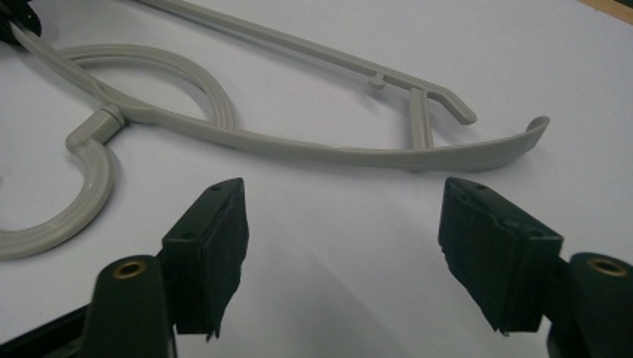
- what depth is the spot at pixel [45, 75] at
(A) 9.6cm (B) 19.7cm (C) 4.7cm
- B
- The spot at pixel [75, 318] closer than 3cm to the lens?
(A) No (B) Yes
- A
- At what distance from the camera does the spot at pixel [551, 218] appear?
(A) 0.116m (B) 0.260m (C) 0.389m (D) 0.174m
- D
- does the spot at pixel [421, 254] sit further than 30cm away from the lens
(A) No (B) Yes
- A
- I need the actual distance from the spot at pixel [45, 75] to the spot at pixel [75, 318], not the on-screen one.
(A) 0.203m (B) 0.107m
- A
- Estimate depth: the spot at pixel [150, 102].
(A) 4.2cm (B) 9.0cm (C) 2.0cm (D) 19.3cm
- D
